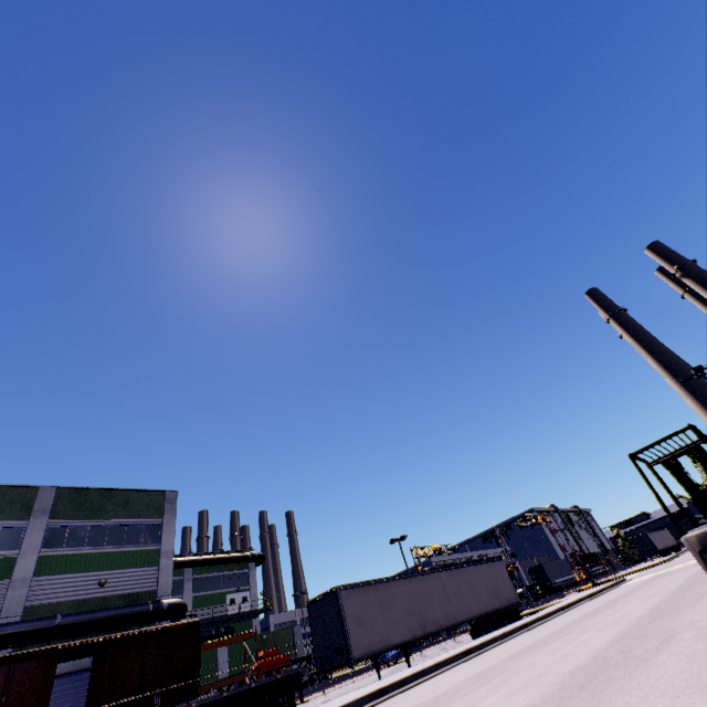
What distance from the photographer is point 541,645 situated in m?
10.1

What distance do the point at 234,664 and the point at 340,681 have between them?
17229mm

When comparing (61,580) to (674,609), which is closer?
(674,609)

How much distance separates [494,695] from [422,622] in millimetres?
14352

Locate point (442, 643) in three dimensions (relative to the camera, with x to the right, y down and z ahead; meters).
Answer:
(6.59, 21.49, 26.20)

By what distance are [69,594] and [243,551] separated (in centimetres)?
2682

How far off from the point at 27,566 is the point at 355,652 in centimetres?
2051

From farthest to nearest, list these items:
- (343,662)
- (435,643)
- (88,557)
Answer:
(435,643), (88,557), (343,662)

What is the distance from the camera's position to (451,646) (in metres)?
24.3

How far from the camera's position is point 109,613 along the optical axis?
2117 cm

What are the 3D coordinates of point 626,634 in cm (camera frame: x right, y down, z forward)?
(576, 592, 745)

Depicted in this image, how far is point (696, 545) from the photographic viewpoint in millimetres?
3971

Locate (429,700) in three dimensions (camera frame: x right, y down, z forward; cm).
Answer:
(168, 771, 784)

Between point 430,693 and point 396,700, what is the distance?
1.35 meters

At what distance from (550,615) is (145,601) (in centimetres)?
2516

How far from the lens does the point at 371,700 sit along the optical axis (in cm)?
1026

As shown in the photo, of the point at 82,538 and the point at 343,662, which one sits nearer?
the point at 343,662

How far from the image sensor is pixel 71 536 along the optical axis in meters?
23.6

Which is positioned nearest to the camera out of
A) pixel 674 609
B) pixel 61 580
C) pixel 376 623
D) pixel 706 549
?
pixel 706 549

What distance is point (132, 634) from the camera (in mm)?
18453

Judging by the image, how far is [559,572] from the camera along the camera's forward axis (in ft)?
179

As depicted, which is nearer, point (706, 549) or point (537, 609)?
point (706, 549)

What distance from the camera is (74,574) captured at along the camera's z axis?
2242 centimetres
